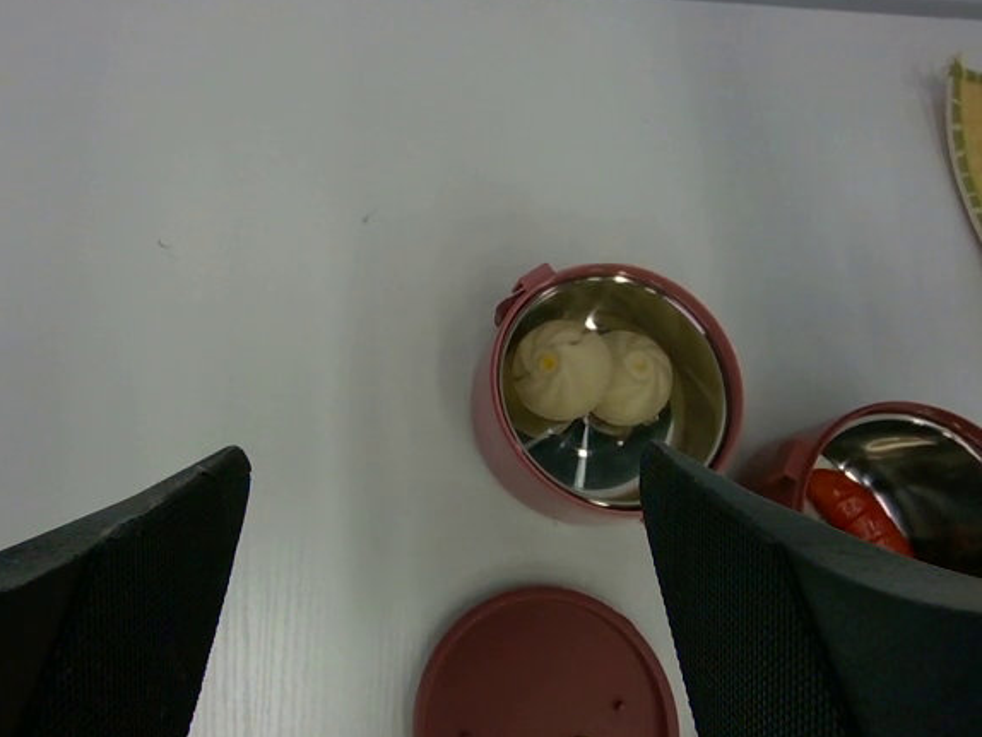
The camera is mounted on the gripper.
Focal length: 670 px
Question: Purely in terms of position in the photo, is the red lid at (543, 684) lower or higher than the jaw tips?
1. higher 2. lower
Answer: 2

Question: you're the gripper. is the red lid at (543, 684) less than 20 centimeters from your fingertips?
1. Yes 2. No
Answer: 2

